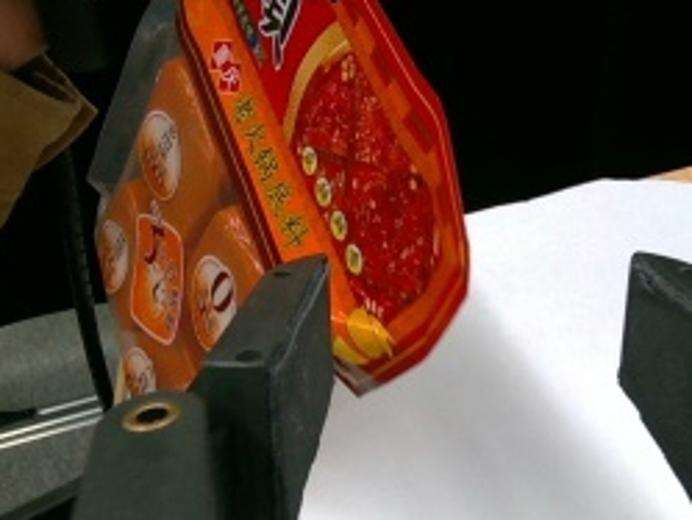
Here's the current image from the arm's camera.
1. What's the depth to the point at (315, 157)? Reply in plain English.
About 189 millimetres.
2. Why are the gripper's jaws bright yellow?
The gripper's jaws aren't bright yellow; they are dark grey or black.
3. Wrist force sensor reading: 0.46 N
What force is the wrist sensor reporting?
The wrist force sensor is reporting 0.46 N.
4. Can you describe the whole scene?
A red and orange food package with Chinese writing is tilted beside a clear package of orange items with round labels. Two dark gripper jaws reach in from the lower left and the right edge. Behind them are a plain white surface and a very dark background.
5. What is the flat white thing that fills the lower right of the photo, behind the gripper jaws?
A white, paper-like surface
